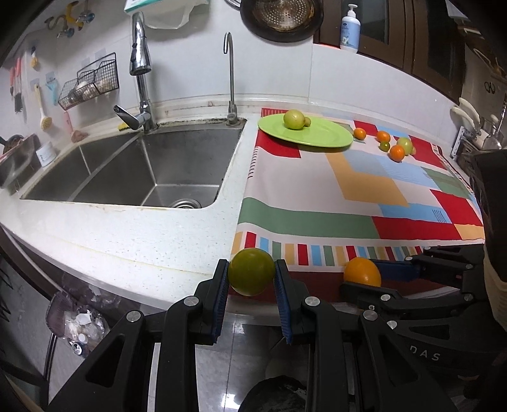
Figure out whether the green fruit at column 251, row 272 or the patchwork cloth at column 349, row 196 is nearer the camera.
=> green fruit
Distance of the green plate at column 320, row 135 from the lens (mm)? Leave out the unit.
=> 406
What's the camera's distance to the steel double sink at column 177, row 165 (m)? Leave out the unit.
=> 0.572
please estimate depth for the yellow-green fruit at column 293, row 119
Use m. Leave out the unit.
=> 0.394
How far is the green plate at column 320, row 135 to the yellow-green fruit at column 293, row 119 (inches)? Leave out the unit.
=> 2.9
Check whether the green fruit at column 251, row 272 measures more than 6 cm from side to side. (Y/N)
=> N
